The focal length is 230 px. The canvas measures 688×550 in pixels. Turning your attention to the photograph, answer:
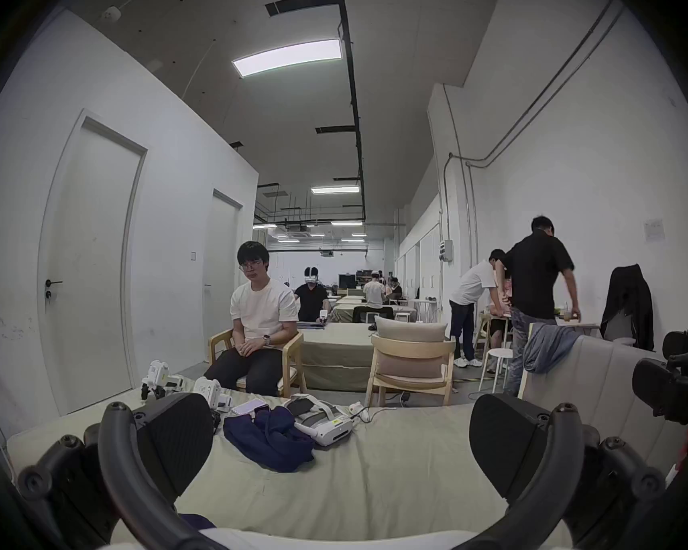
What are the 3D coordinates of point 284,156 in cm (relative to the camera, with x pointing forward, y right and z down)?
(671.0, -191.4, -390.9)

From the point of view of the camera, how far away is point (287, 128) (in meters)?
5.272

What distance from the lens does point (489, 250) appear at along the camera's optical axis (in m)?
3.246

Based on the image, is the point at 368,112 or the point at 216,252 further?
the point at 368,112

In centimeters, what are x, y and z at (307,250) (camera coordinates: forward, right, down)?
(837.7, -135.8, -93.0)

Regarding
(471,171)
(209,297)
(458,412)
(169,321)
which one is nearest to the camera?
(458,412)

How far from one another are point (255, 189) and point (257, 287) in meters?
3.050

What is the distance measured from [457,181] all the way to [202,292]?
13.872 feet

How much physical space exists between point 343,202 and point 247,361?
8.162m

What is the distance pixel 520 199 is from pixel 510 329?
1.770 meters

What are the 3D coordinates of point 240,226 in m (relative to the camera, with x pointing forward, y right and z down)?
(3.377, -1.647, -0.800)

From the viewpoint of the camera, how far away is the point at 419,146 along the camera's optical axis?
5.950 m

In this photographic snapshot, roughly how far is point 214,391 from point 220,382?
1.440 ft

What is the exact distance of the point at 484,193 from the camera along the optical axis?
10.881ft

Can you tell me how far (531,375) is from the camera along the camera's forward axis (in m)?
0.765

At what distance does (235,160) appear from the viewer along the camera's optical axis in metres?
3.011

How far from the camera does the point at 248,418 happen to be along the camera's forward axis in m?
0.680

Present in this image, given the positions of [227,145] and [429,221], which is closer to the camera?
[227,145]

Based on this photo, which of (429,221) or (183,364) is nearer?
(183,364)

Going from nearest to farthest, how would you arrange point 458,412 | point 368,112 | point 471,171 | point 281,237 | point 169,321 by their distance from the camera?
point 458,412 → point 169,321 → point 471,171 → point 368,112 → point 281,237

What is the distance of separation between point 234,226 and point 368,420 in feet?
11.154

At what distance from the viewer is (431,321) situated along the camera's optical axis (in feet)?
15.430

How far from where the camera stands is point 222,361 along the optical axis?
117.2cm
